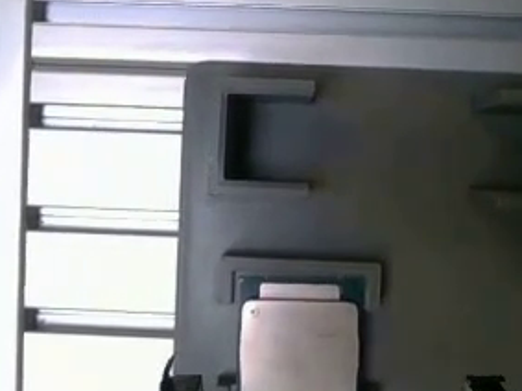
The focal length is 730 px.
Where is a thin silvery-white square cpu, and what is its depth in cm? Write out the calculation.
Position in the image: (297, 343)
Edges: (240, 353), (358, 353)
Size in the image = 358 − 240 = 118 px
Real size ≈ 4.2 cm
Distance = focal length × real size ÷ size in the image = 730 × 4.2 ÷ 118 = 26.0 cm
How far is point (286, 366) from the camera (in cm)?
25.9
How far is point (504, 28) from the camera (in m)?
0.276
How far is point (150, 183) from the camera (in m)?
0.279
